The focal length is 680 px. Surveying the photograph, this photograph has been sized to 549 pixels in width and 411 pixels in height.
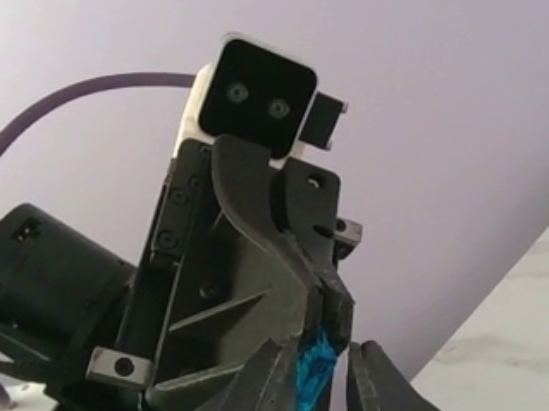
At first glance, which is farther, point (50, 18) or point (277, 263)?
point (50, 18)

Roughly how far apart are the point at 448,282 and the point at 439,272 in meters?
0.016

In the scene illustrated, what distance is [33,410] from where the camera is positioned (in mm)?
373

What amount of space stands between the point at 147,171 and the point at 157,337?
49.3 centimetres

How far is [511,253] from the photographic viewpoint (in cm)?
73.2

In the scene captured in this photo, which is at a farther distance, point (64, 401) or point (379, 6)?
point (379, 6)

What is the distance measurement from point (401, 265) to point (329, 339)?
1.967 feet

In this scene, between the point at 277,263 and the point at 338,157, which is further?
the point at 338,157

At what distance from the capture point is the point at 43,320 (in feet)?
0.939

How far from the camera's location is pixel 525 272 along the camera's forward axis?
66.7 cm

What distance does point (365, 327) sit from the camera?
751mm

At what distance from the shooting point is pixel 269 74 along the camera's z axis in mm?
279

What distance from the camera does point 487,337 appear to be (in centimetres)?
64.4

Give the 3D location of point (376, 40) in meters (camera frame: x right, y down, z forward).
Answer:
(0.102, -0.163, 0.686)

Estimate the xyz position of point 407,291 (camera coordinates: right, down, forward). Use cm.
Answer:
(14.8, 9.6, 74.1)

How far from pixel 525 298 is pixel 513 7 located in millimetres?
292

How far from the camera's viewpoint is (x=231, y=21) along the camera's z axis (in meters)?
0.683
